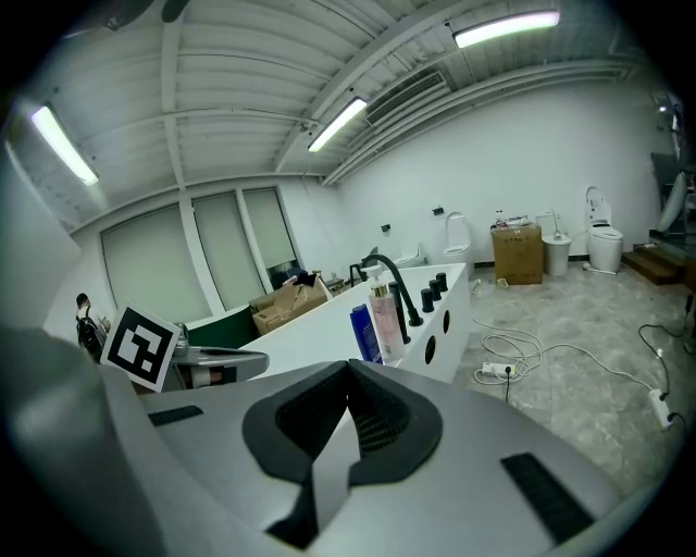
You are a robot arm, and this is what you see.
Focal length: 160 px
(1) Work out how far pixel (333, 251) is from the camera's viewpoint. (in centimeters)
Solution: 363.5 centimeters.
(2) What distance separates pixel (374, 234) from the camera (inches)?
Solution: 137.8 inches.
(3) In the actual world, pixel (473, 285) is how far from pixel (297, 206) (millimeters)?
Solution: 3345 millimeters.
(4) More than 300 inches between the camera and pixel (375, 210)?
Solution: No.
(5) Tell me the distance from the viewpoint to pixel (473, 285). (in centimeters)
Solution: 176.4 centimeters.
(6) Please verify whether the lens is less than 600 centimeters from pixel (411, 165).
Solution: Yes.
